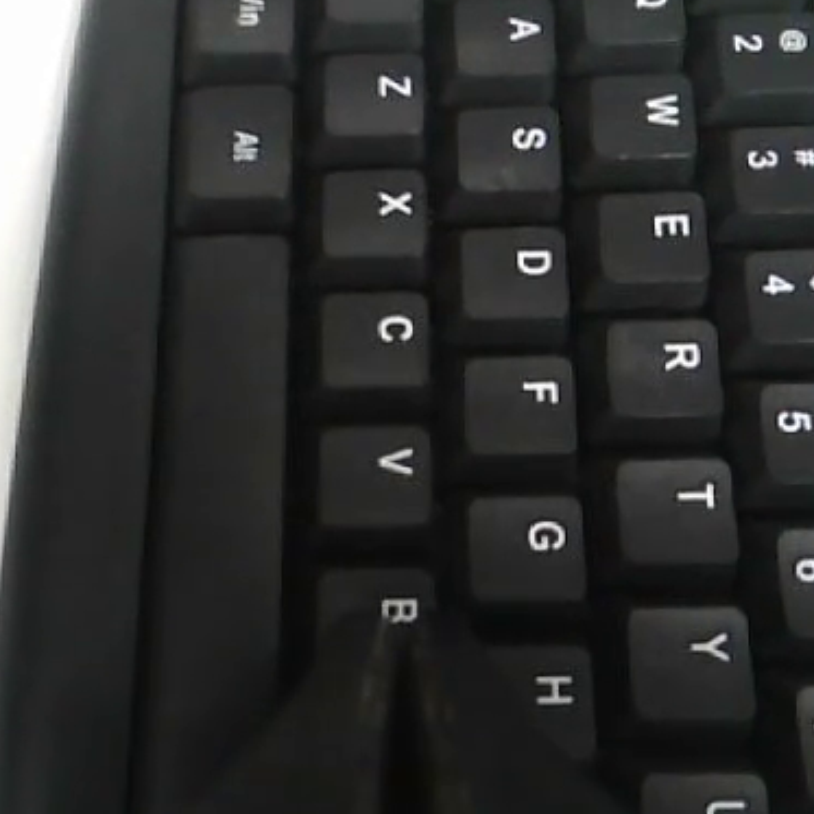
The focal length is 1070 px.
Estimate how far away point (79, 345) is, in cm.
15.0
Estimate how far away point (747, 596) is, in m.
0.13
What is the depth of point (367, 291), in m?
0.15
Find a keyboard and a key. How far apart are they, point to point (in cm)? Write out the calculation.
Keyboard: at (609, 313), depth ≈ 14.5 cm
Key: at (642, 243), depth ≈ 14.6 cm
Gap in the image plane ≈ 1.0 cm
Depth gap = 14.6 - 14.5 = 0.1 cm
Distance = √(gap in the image plane² + depth gap²) = √(1.0² + 0.1²) = 1.0 cm
